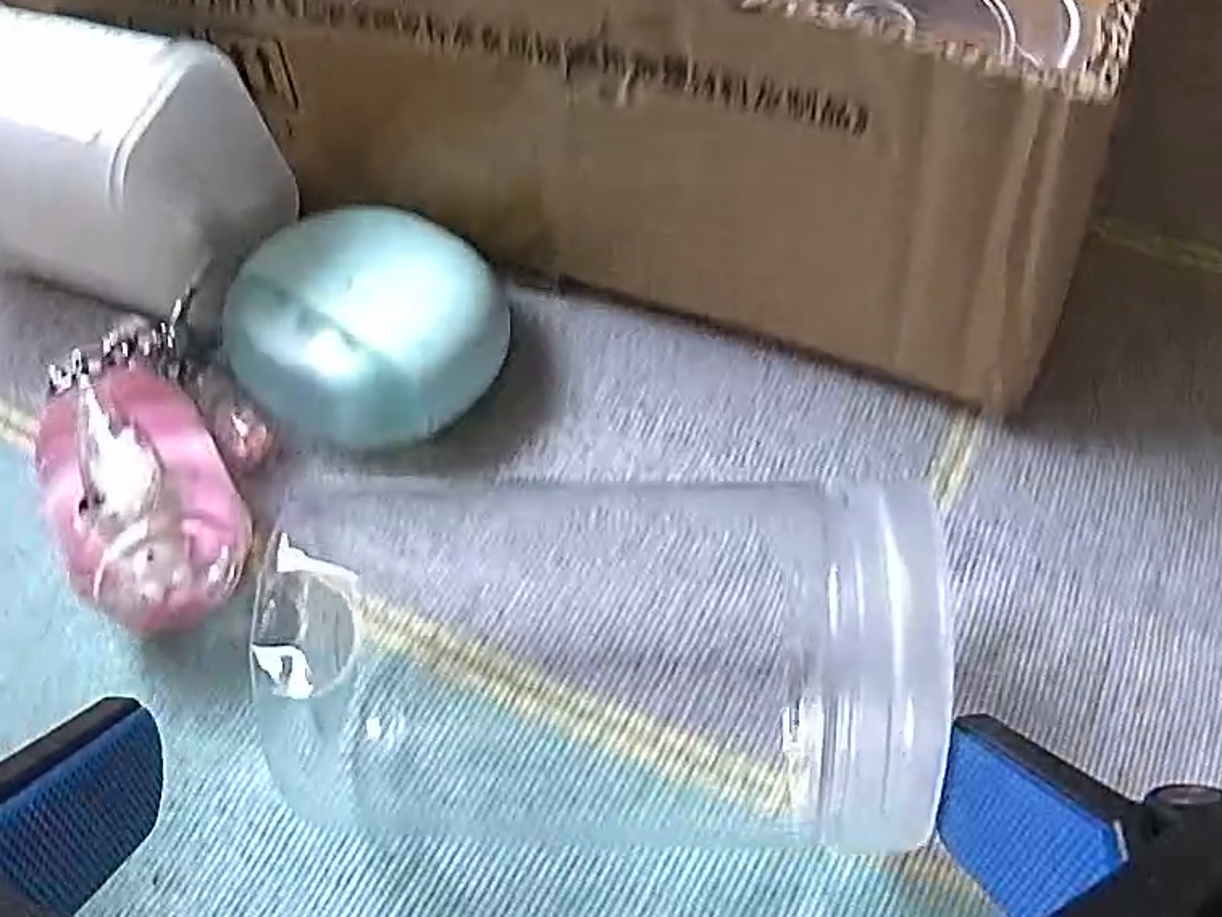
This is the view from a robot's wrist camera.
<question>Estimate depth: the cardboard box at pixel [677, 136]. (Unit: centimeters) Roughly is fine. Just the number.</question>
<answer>20</answer>
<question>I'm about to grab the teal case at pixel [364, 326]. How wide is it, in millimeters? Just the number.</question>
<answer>50</answer>
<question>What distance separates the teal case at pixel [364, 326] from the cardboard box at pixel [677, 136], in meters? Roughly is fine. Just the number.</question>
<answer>0.07</answer>
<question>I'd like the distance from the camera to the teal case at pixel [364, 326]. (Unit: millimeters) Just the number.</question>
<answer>222</answer>
